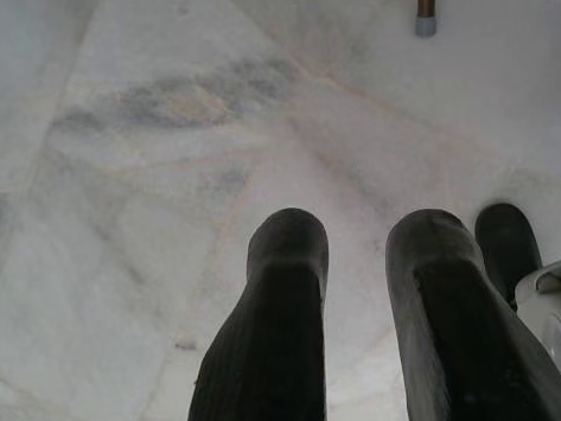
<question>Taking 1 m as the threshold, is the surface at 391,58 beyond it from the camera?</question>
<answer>Nope</answer>
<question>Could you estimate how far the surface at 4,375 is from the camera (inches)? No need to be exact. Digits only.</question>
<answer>30</answer>
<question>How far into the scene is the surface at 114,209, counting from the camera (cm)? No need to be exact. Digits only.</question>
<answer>69</answer>
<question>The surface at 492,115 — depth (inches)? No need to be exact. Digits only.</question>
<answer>22</answer>
